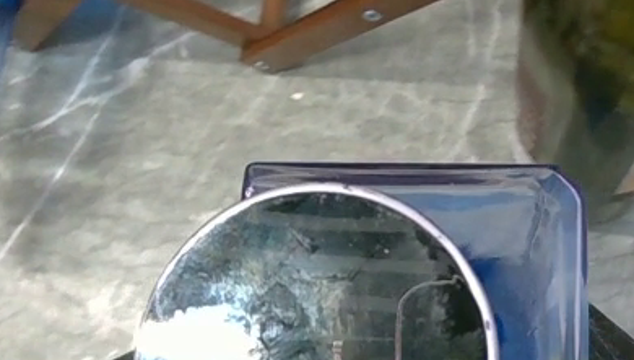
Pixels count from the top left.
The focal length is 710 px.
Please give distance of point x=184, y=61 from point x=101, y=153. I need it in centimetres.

7.3 centimeters

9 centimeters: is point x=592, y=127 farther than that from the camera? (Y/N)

Y

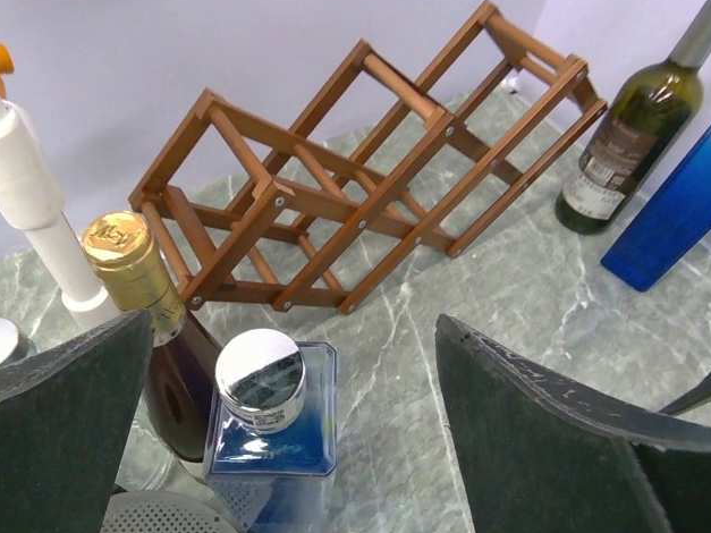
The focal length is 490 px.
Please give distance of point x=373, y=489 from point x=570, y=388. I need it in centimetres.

39.9 centimeters

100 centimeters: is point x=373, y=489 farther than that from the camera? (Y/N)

N

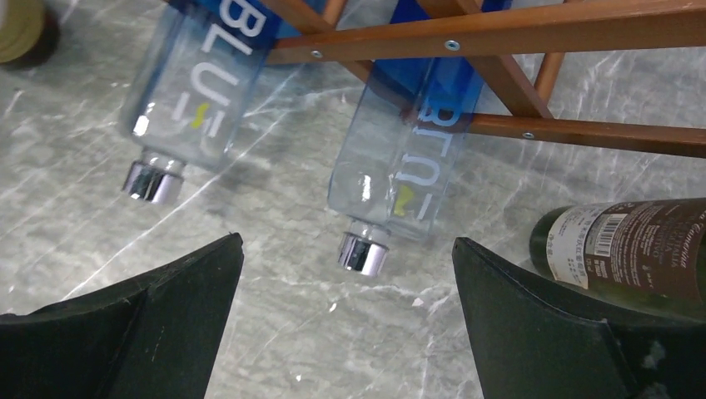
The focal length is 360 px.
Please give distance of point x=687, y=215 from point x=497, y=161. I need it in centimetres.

15.9 centimeters

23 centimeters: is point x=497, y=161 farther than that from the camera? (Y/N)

Y

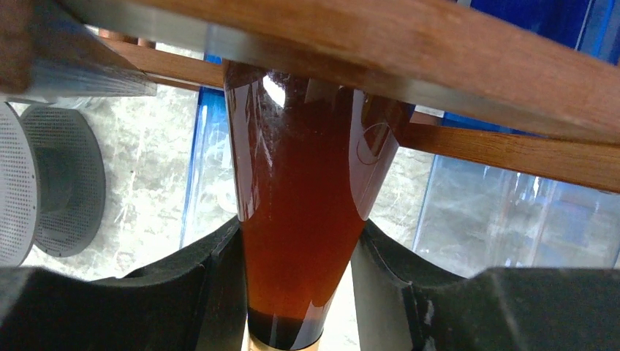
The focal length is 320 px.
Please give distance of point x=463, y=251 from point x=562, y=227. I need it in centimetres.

6.0 centimeters

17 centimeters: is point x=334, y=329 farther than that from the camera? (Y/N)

Y

